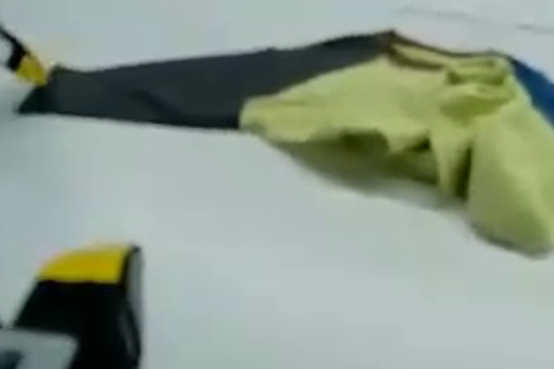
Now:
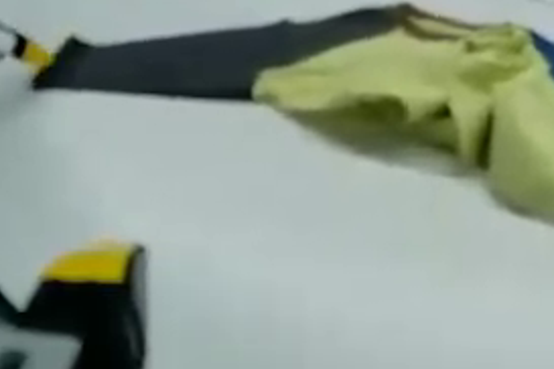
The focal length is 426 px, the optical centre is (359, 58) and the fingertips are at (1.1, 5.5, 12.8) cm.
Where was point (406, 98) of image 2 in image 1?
[388, 131]
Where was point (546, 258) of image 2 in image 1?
[526, 287]
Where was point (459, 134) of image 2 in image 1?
[438, 167]
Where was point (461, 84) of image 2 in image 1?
[442, 116]
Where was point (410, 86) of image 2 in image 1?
[392, 119]
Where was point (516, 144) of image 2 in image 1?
[495, 178]
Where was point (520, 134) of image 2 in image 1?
[499, 168]
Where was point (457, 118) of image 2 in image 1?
[437, 151]
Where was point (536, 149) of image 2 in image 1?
[515, 182]
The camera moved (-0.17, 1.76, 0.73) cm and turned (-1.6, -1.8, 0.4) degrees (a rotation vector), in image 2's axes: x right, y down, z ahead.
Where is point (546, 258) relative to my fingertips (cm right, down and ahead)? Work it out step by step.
Match in image 1: (526, 287)
Lens distortion: too large to triangulate
Depth ≈ 23.1 cm
Right of the camera ≈ 11.9 cm
Down from the camera ≈ 12.8 cm
Offset = (right, down, depth) - fingertips = (11.9, 12.8, 23.1) - (1.1, 5.5, 12.8) = (10.8, 7.3, 10.3) cm
Is that point where the fingertips would close? no
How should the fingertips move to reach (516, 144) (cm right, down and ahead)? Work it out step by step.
Match in image 1: (495, 178)
Lens distortion: too large to triangulate
Depth ≈ 27.2 cm
Right of the camera ≈ 10.7 cm
Down from the camera ≈ 5.9 cm
Offset = (right, down, depth) - fingertips = (10.7, 5.9, 27.2) - (1.1, 5.5, 12.8) = (9.6, 0.4, 14.4) cm
Is that point where the fingertips would close? no
